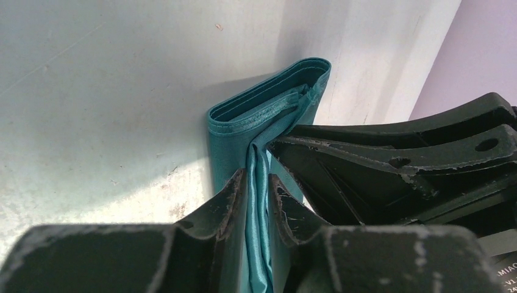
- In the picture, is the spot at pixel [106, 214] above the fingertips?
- no
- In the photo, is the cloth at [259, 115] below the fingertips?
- no
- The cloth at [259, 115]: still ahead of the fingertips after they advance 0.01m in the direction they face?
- yes
